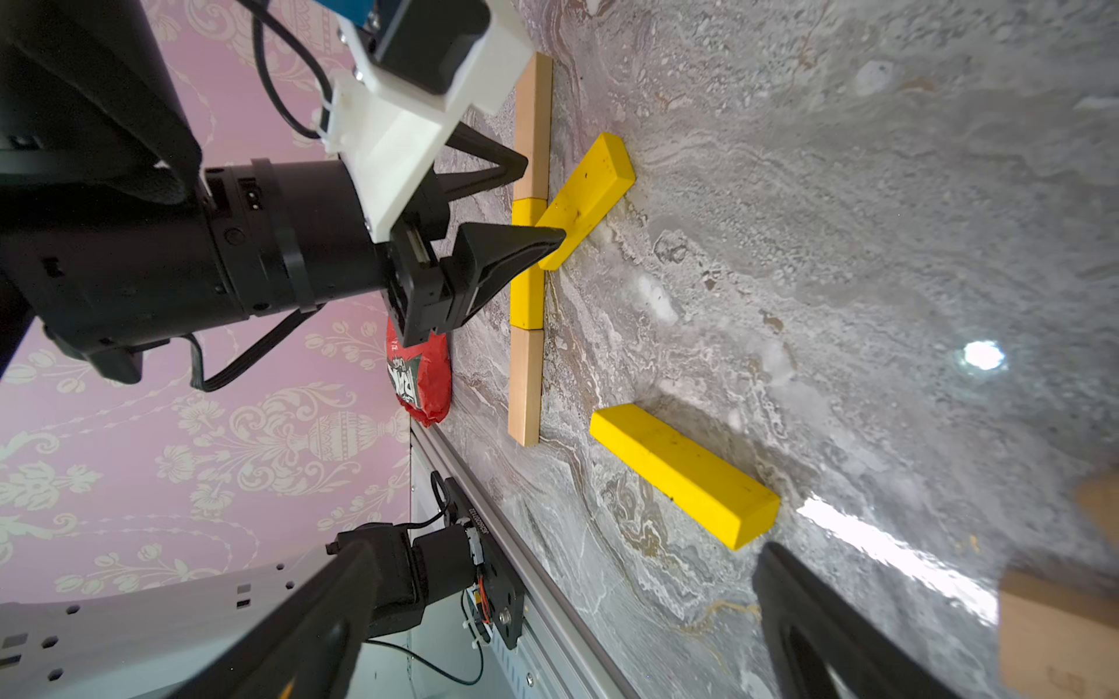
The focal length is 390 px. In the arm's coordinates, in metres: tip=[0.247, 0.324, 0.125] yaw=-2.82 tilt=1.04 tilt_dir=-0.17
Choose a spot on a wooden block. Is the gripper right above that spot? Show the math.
Wooden block: at (708, 489)
Spot straight below the gripper: (795, 472)
Gap right in the image ≈ -0.021 m
Gap up in the image ≈ -0.008 m
Image right, in the arm's axes = (cos(yaw), sin(yaw)) = (cos(-2.82), sin(-2.82)) = (-0.949, -0.316)
Image up, in the arm's axes = (-sin(yaw), cos(yaw)) = (0.316, -0.949)
Move = gap right × image right + gap up × image up = -0.021 × (-0.949, -0.316) + (-0.008) × (0.316, -0.949) = (0.017, 0.014) m
New position = tip + move = (0.247, 0.324) + (0.017, 0.014) = (0.264, 0.338) m
Distance to move = √(0.017² + 0.014²) = 0.022 m
Lined up (within 0.02 m)? 0.022 ≥ 0.02, so no
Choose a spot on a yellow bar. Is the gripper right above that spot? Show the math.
Yellow bar: at (604, 178)
Spot straight below the gripper: (795, 472)
Gap right in the image ≈ -0.094 m
Gap up in the image ≈ 0.130 m
Image right, in the arm's axes = (cos(yaw), sin(yaw)) = (cos(-2.82), sin(-2.82)) = (-0.949, -0.316)
Image up, in the arm's axes = (-sin(yaw), cos(yaw)) = (0.316, -0.949)
Move = gap right × image right + gap up × image up = -0.094 × (-0.949, -0.316) + 0.130 × (0.316, -0.949) = (0.130, -0.094) m
New position = tip + move = (0.247, 0.324) + (0.130, -0.094) = (0.377, 0.230) m
Distance to move = √(0.130² + (-0.094)²) = 0.160 m
Lined up (within 0.02 m)? 0.160 ≥ 0.02, so no
